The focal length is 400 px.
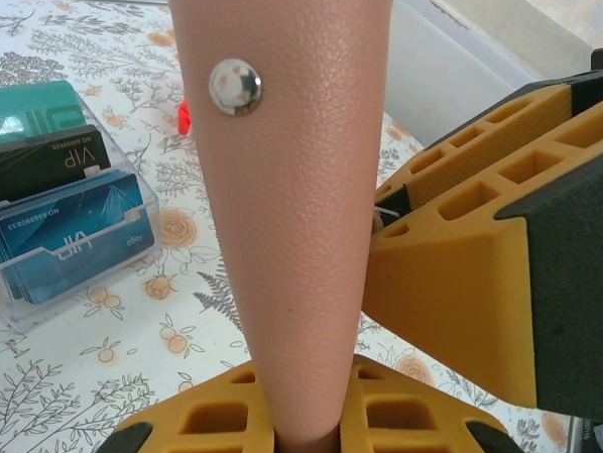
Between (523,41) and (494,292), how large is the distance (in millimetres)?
680

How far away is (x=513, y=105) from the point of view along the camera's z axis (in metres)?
0.104

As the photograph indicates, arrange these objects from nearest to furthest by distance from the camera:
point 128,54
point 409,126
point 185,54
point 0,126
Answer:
point 185,54
point 0,126
point 128,54
point 409,126

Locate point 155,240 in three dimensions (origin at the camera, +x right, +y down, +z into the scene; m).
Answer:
(-0.108, 0.010, 0.293)

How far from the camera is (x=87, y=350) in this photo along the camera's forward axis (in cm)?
23.4

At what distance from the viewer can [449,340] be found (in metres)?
0.074

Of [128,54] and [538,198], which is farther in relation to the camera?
[128,54]

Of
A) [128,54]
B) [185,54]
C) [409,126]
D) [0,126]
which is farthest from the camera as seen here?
[409,126]

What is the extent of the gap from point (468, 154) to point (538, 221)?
43 mm

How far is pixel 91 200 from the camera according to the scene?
247 millimetres

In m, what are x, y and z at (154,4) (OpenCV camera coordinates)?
(-0.205, -0.309, 0.550)

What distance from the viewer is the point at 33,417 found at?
203 mm

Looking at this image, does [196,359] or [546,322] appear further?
[196,359]

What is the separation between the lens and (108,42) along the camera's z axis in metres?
0.442

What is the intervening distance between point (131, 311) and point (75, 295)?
0.117ft

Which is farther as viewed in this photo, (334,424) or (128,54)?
(128,54)

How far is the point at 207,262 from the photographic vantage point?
314mm

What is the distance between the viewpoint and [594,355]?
0.063 metres

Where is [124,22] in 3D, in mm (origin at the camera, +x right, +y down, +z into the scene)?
(-217, -250, 483)

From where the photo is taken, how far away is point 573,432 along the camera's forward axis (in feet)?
1.241

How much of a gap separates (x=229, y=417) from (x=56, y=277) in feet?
0.692

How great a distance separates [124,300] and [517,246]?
259 millimetres
